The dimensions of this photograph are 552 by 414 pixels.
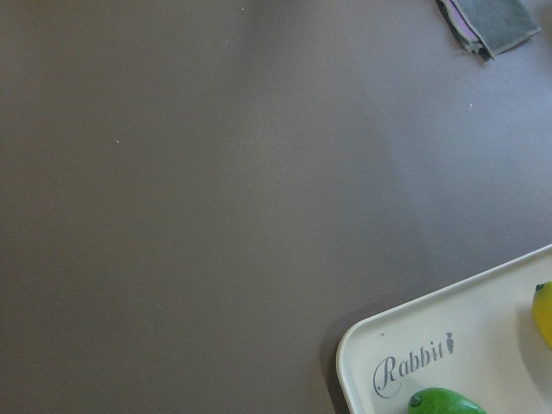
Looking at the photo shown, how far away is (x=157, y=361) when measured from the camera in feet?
0.907

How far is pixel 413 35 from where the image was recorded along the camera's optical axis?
45.6 cm

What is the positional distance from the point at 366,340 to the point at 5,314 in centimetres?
25.8

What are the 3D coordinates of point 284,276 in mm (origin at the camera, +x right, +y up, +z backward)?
(7, -56, -322)

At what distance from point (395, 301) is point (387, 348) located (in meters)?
0.040

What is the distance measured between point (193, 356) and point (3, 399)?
0.117 metres

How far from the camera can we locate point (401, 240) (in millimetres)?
365

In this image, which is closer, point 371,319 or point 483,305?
point 371,319

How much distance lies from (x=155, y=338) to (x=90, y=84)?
20.6 centimetres

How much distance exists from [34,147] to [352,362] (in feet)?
0.952

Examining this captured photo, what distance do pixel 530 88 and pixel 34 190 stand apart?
0.538 m

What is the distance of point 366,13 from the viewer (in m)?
0.445

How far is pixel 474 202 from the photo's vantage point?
40.5 cm

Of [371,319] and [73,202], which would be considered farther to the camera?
[371,319]

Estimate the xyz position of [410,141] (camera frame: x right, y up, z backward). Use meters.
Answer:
(0.135, 0.065, -0.405)

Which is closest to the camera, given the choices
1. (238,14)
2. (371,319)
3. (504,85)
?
(371,319)

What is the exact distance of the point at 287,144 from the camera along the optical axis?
362mm

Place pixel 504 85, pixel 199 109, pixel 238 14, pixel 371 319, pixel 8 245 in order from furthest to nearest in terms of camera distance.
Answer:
pixel 504 85, pixel 238 14, pixel 199 109, pixel 371 319, pixel 8 245

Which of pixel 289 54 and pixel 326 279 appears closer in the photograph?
pixel 326 279

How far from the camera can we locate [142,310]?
0.284m

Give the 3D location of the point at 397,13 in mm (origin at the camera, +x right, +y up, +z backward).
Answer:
(138, 220, -460)

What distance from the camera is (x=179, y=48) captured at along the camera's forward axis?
1.181 ft

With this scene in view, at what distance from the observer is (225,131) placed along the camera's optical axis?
0.347 m
